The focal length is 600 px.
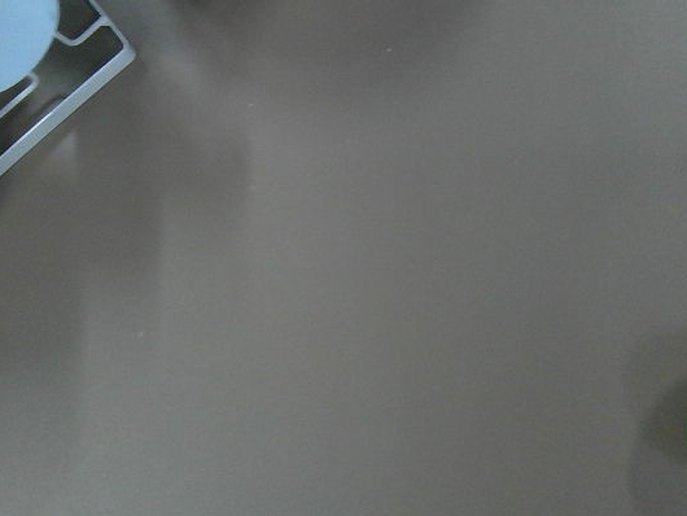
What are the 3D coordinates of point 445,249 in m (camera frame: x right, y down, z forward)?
(0.061, -0.005, 0.365)

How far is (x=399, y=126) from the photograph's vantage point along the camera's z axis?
0.37 metres

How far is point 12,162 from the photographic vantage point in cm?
38.6

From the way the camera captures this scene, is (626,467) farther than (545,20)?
No

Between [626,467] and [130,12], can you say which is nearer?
[626,467]

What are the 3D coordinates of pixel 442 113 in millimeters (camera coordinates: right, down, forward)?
(61, -89, 372)

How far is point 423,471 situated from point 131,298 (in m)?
0.21

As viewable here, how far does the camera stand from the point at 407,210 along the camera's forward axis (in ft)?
1.21

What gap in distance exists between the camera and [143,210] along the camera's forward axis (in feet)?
1.25

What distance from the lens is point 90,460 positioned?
1.214ft

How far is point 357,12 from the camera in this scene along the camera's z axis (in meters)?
0.38

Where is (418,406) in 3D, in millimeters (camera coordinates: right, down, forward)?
(44, 88, 360)

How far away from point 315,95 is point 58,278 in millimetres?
200

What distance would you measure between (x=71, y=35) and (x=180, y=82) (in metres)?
0.08

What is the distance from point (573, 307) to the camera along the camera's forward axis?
0.36 meters

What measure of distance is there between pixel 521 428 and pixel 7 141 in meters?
0.37

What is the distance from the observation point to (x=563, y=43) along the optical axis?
370 mm

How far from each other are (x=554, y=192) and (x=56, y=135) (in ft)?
1.04

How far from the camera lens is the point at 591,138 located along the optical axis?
0.36 m

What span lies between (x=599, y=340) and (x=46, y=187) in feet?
1.16

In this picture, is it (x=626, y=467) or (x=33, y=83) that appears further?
(x=33, y=83)
